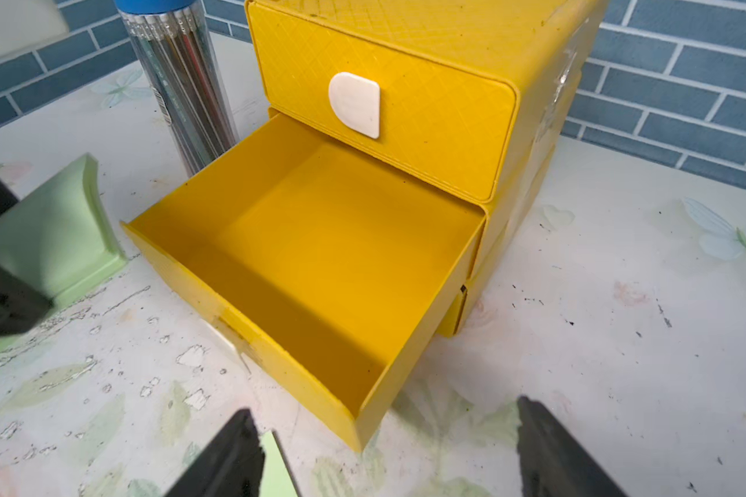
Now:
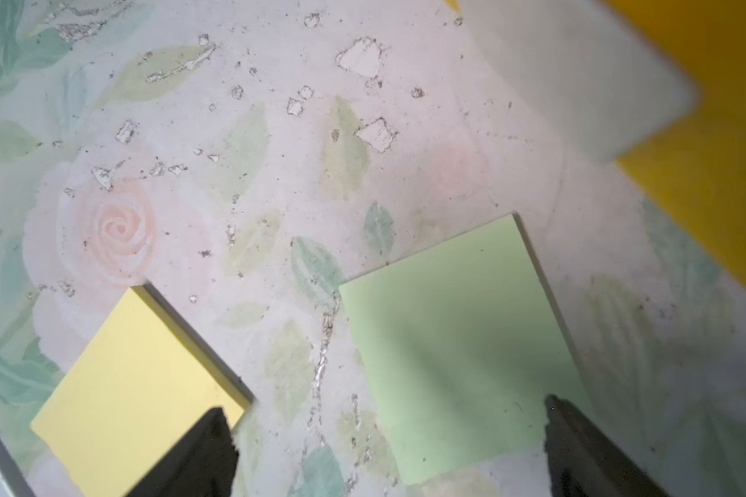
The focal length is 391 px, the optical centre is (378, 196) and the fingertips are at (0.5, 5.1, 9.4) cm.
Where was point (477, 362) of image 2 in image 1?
out of view
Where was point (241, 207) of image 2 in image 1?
[94, 467]
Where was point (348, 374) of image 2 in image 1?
out of view
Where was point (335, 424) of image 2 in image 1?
out of view
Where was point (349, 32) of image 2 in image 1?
[186, 343]
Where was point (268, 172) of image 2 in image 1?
[119, 437]
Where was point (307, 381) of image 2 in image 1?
out of view
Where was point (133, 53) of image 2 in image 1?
[32, 374]
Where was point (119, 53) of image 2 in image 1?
[21, 375]
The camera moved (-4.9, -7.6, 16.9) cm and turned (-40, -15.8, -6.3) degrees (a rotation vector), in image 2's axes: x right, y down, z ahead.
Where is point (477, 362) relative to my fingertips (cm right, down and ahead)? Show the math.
Same point in image 1: out of view, so can't triangulate
Depth by eye ~ 15.5 cm
Right of the camera ~ 3.9 cm
Down from the camera ~ 6.1 cm
From the fingertips = (right, down, depth) - fingertips = (3.9, 6.1, 15.5) - (0.5, 5.1, 9.4) = (3.4, 1.0, 6.1) cm
Is that point where the fingertips would close? no
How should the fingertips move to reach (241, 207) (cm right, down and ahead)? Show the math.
Same point in image 1: (94, 467)
Lens distortion: small, but non-square pixels can throw off triangulation
Depth by eye ~ 18.4 cm
Right of the camera = (x - centre x) * depth / focal length = (241 - 378) * 18.4 / 391 = -6.4 cm
Down from the camera = (y - centre y) * depth / focal length = (207 - 196) * 18.4 / 391 = 0.5 cm
From the fingertips = (right, down, depth) - fingertips = (-6.4, 0.5, 18.4) - (0.5, 5.1, 9.4) = (-6.9, -4.6, 9.0) cm
Is that point where the fingertips would close? no
